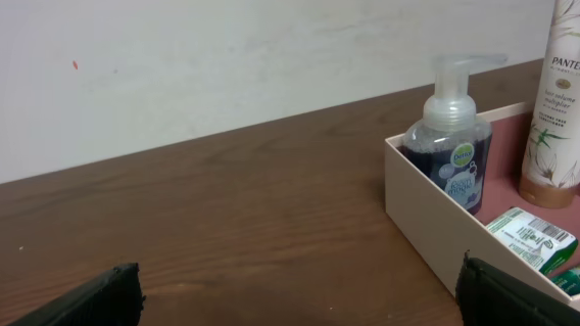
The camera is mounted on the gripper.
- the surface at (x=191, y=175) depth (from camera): 19.8 in
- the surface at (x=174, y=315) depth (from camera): 11.6 in
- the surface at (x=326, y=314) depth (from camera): 10.7 in
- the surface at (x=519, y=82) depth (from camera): 23.8 in
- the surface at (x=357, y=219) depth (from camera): 14.3 in
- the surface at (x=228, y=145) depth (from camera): 22.5 in
